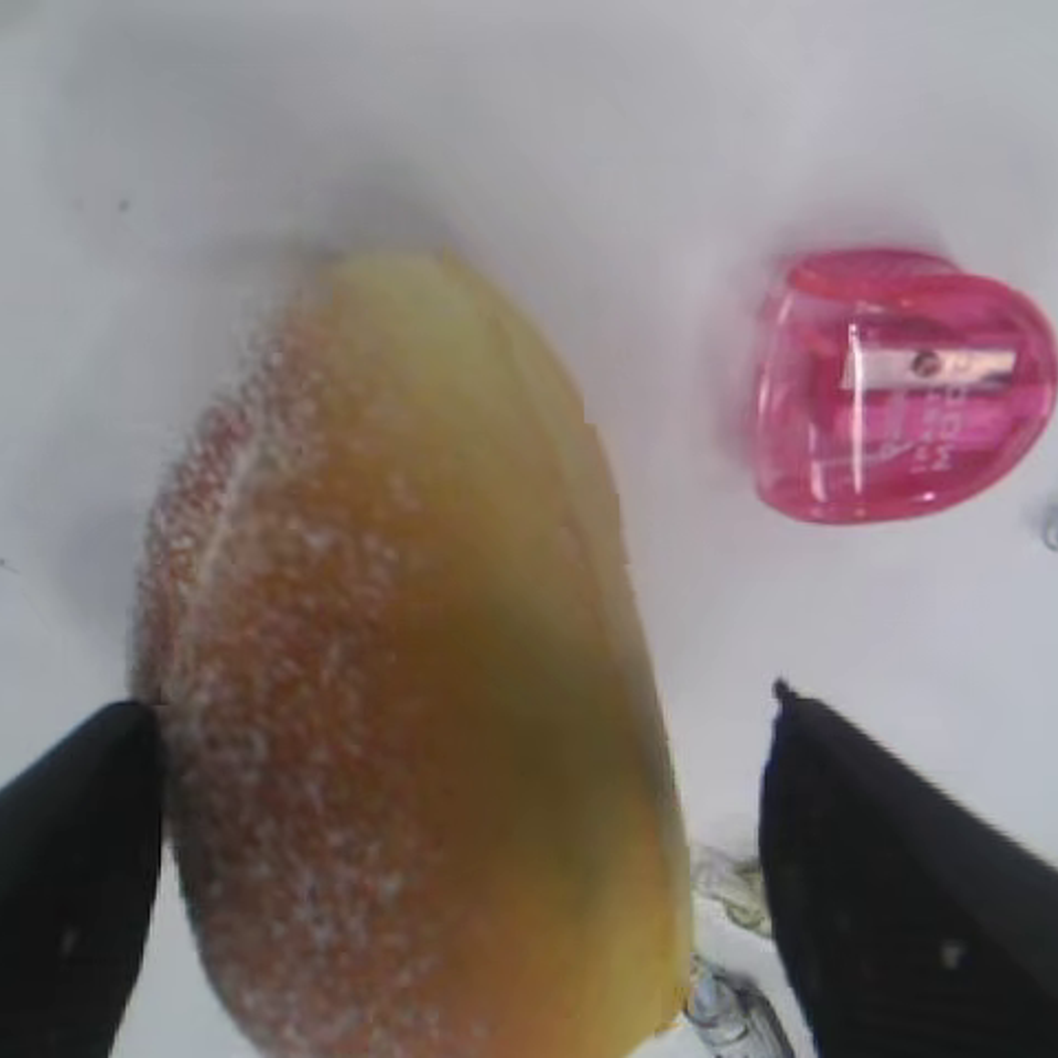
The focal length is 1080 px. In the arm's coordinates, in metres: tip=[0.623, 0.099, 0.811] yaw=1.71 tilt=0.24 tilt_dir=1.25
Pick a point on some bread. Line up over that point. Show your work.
Bread: pixel (411, 686)
Where the gripper would land: (465, 777)
Offset right in the picture: about -0.008 m
Offset up in the picture: about 0.021 m
Picture right, in the arm's axes = (cos(yaw), sin(yaw)) = (cos(1.71), sin(1.71)) = (-0.139, 0.990)
Picture up, in the arm's axes = (-sin(yaw), cos(yaw)) = (-0.990, -0.139)
Move = offset right * picture right + offset up * picture up = -0.008 * (-0.139, 0.990) + 0.021 * (-0.990, -0.139) = (-0.020, -0.011) m
New position = tip + move = (0.623, 0.099) + (-0.020, -0.011) = (0.603, 0.088) m
Distance to move = sqrt((-0.020)^2 + (-0.011)^2) = 0.023 m
Lined up already (within 0.02 m)? 0.023 >= 0.02, so no
